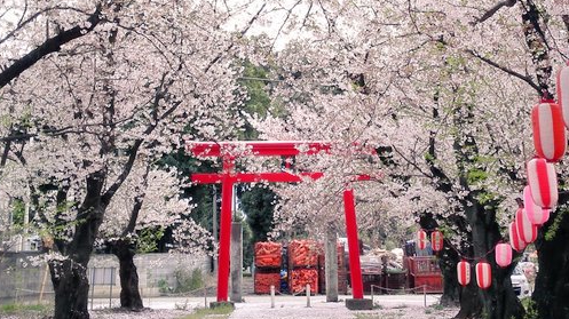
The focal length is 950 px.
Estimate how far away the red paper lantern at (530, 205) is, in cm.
889.1
